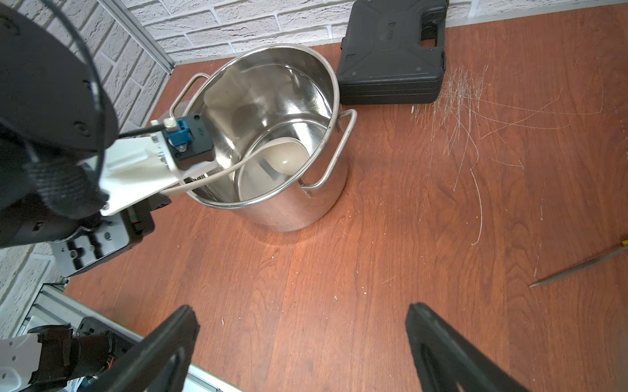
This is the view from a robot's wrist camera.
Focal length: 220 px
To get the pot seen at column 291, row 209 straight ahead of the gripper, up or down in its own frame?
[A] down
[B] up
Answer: A
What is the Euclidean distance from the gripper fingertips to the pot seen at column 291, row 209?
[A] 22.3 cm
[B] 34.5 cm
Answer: A
